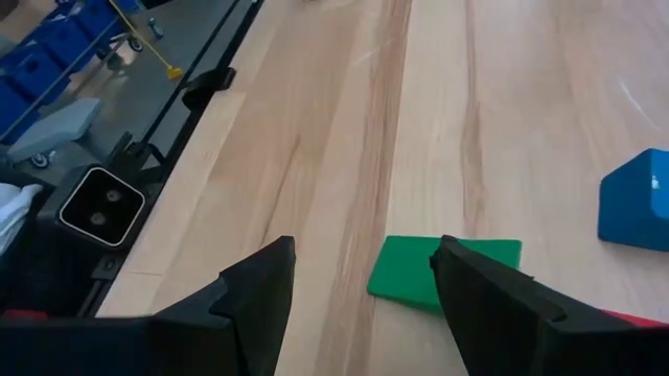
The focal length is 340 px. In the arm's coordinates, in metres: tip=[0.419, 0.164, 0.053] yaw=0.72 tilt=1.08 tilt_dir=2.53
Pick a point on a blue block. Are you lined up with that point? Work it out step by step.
Blue block: pixel (636, 198)
Going straight down, the gripper lands at: (406, 295)
Gap right in the image ≈ 0.089 m
Gap up in the image ≈ 0.019 m
Image right, in the arm's axes = (cos(yaw), sin(yaw)) = (cos(0.72), sin(0.72)) = (0.752, 0.659)
Image up, in the arm's axes = (-sin(yaw), cos(yaw)) = (-0.659, 0.752)
Move = gap right × image right + gap up × image up = 0.089 × (0.752, 0.659) + 0.019 × (-0.659, 0.752) = (0.054, 0.073) m
Target = tip + move = (0.419, 0.164) + (0.054, 0.073) = (0.473, 0.237) m
Distance to move = √(0.054² + 0.073²) = 0.091 m
Lined up (within 0.02 m)? 0.091 ≥ 0.02, so no
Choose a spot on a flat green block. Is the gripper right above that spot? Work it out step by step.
Flat green block: pixel (408, 268)
Going straight down, the gripper lands at: (406, 295)
Gap right in the image ≈ 0.003 m
Gap up in the image ≈ 0.012 m
Image right, in the arm's axes = (cos(yaw), sin(yaw)) = (cos(0.72), sin(0.72)) = (0.752, 0.659)
Image up, in the arm's axes = (-sin(yaw), cos(yaw)) = (-0.659, 0.752)
Move = gap right × image right + gap up × image up = 0.003 × (0.752, 0.659) + 0.012 × (-0.659, 0.752) = (-0.006, 0.011) m
Target = tip + move = (0.419, 0.164) + (-0.006, 0.011) = (0.413, 0.175) m
Distance to move = √((-0.006)² + 0.011²) = 0.013 m
Lined up (within 0.02 m)? 0.013 < 0.02, so yes
